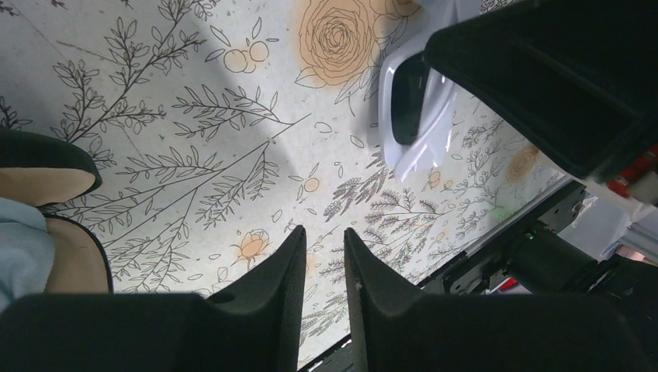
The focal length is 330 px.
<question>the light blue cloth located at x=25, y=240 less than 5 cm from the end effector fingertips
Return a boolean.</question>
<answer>false</answer>
